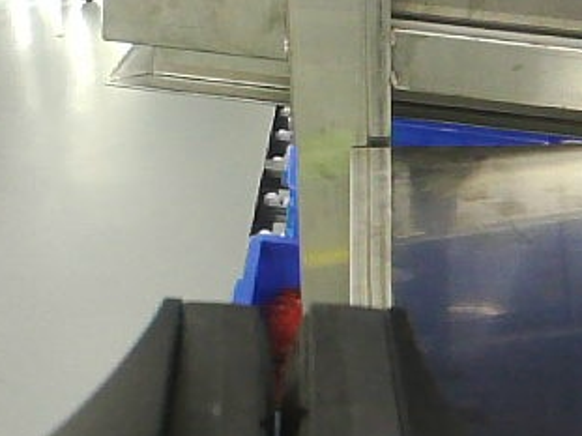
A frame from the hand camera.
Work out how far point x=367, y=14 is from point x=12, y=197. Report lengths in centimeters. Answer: Best guess: 181 centimeters.
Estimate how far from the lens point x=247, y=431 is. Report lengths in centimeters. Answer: Close to 9 centimeters.
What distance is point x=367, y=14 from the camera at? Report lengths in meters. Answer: Estimated at 0.55 meters.
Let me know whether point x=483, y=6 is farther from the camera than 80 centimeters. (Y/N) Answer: N
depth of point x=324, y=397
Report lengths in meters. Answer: That's 0.10 meters.
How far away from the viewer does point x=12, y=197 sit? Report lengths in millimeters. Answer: 2214 millimeters or so.
